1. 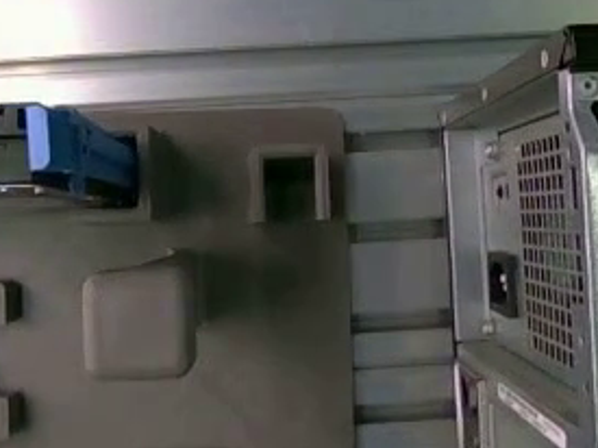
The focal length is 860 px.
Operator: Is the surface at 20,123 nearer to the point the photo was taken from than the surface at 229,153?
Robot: Yes.
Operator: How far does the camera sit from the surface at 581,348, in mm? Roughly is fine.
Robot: 216mm.
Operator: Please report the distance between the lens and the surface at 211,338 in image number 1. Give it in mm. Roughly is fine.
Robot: 372mm.
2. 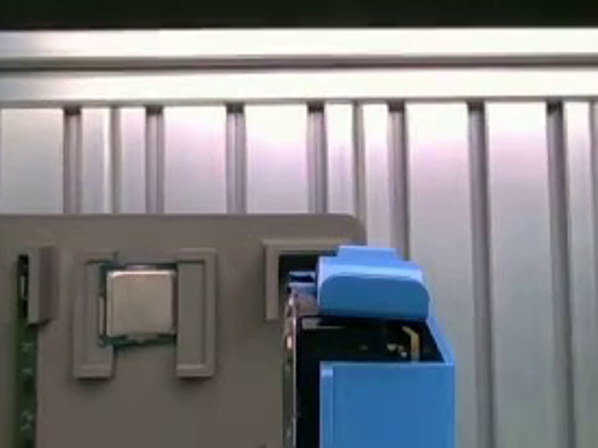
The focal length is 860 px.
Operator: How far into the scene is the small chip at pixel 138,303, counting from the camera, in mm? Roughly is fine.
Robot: 400mm.
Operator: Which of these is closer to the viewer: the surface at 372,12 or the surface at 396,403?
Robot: The surface at 396,403.
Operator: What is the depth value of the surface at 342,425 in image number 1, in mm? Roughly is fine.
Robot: 375mm.
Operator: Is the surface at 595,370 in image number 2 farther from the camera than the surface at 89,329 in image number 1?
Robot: Yes.
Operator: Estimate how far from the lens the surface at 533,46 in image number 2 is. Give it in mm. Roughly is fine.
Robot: 426mm.
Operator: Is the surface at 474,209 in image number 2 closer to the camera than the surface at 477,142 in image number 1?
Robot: No.
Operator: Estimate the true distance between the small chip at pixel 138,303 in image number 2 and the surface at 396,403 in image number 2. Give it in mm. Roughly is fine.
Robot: 288mm.
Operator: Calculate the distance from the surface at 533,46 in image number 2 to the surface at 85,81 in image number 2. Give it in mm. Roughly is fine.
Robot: 223mm.
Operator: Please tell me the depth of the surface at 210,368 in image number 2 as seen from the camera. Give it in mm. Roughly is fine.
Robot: 401mm.
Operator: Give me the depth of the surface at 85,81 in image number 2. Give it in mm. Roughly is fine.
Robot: 419mm.
